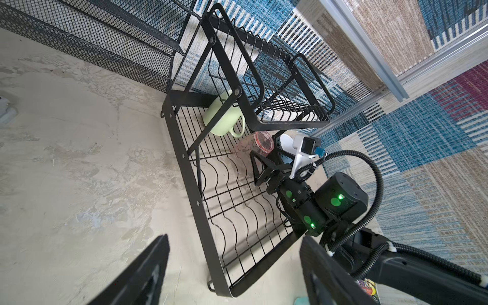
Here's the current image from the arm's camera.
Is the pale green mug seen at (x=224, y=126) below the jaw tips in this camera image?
no
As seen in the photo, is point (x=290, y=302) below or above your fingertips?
below
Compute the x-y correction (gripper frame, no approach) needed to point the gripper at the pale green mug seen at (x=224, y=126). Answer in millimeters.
29 millimeters to the left; 64 millimeters down
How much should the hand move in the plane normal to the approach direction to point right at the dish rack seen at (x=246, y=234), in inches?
1.0 inches to the right; 10.7 inches down
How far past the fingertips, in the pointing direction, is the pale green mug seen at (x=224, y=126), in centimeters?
35.7 centimeters
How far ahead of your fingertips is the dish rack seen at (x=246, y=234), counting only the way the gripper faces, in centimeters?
21.8 centimeters
